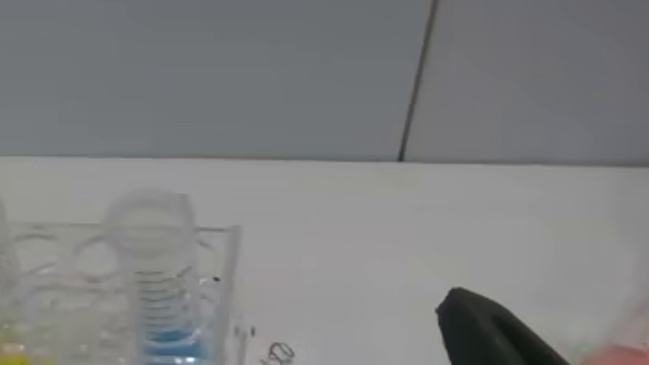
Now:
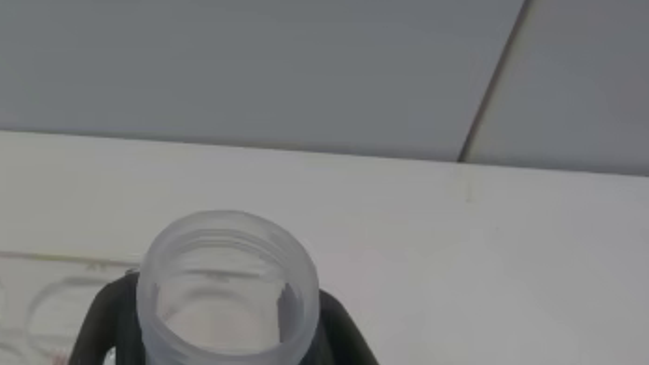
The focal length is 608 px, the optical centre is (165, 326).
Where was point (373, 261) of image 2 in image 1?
[319, 229]
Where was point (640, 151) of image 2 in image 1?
[535, 149]
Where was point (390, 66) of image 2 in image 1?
[337, 89]
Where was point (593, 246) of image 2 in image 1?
[488, 219]
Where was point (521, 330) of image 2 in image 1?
[418, 274]
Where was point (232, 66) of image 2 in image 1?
[222, 91]
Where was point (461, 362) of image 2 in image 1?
[371, 293]
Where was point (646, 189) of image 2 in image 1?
[540, 178]
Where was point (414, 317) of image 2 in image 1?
[343, 265]
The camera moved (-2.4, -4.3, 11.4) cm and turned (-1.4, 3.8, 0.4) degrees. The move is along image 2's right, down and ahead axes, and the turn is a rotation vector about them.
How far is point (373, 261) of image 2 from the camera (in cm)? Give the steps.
In image 1: (319, 229)
Lens distortion: small
Without the rotation = (319, 229) rotated by (1.4, -3.8, -0.4) degrees = (277, 214)
Disparity in x = 277 − 373 = -96 px
Pixels from centre = 277 − 165 = 112 px
Depth = (focal length × move right − pixels from centre × move ahead) ÷ disparity = (608 × (-2.4) − 112 × 11.4) ÷ (-96) = (-1459.2 − 1276.8) ÷ (-96) = -2736 ÷ (-96) = 28.5 cm
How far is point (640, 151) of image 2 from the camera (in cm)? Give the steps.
In image 1: (535, 149)
Lens distortion: too large to triangulate
Depth ≈ 32.0 cm
